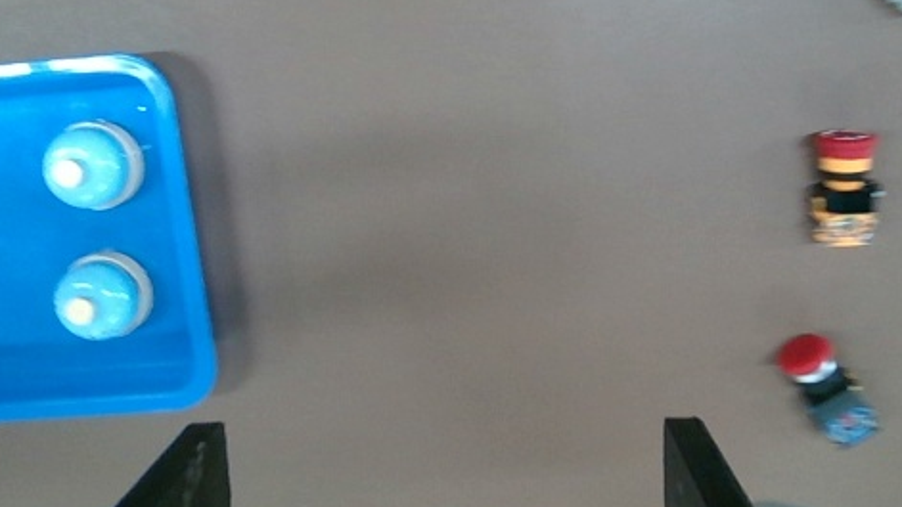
**Say whether the arm needs to shift left or right to align with the red button @ (820, 385).**
right

**In the approach direction, what's the distance between the fingertips and the red button @ (820, 385) (centimetres)?**
34.5 cm

